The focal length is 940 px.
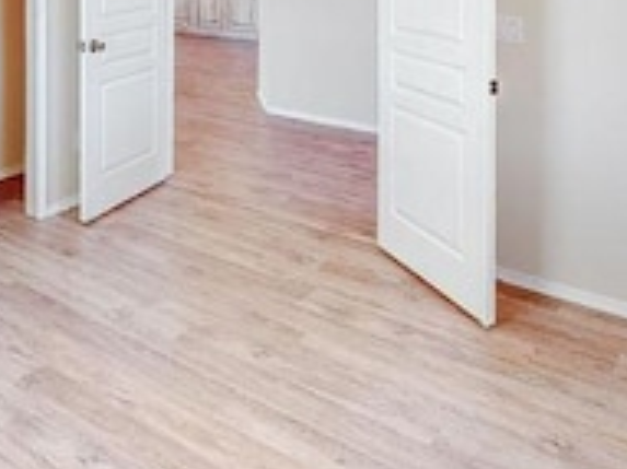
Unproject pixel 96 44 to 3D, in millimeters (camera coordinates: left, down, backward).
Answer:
(1147, -1007, -4827)

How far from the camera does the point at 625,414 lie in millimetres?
3264

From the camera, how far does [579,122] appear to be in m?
4.12

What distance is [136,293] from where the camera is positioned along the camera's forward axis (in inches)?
158

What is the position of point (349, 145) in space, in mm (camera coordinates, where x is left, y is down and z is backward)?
(-232, -680, -7335)

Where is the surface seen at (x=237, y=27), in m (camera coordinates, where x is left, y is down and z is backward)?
(1.17, -3.14, -14.19)

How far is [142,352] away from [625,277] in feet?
6.44

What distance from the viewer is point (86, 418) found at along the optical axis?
291 cm

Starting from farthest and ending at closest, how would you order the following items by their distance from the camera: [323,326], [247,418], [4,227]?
[4,227], [323,326], [247,418]

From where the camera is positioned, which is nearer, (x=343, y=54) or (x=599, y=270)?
(x=599, y=270)

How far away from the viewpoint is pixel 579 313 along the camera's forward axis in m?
4.16

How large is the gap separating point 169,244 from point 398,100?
1.31 metres

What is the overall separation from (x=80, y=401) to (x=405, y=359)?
120 cm

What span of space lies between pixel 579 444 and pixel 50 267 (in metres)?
2.34

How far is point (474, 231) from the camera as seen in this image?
392 cm

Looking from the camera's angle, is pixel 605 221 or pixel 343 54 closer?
pixel 605 221

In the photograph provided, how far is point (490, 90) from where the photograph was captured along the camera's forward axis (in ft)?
12.3

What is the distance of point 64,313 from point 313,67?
191 inches

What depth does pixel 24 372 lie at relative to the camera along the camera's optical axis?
3.18 m

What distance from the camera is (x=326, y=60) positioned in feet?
26.4

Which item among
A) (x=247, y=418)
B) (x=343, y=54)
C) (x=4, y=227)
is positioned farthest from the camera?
(x=343, y=54)

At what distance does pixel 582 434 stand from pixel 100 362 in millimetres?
1543

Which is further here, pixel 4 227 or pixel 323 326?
pixel 4 227
